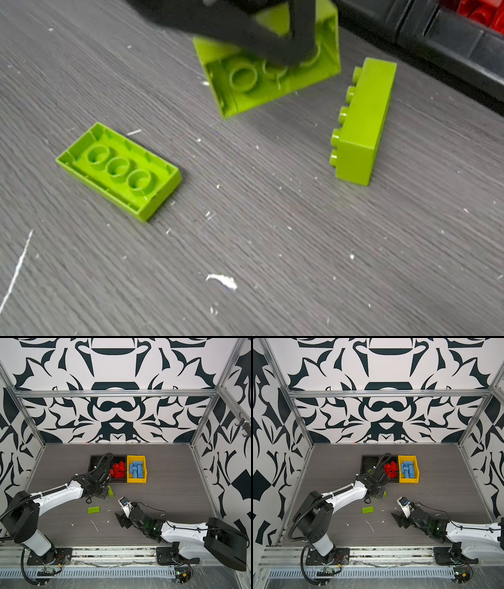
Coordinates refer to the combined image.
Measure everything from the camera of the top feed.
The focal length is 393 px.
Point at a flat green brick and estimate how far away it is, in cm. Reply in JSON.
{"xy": [120, 171], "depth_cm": 22.4}
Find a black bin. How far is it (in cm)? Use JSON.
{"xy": [499, 58], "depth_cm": 22.2}
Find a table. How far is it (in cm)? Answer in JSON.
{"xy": [438, 289], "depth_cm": 19.3}
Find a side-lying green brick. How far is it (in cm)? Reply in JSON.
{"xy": [364, 119], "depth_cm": 20.8}
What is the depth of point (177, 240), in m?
0.208
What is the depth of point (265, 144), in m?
0.241
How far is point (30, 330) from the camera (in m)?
0.186
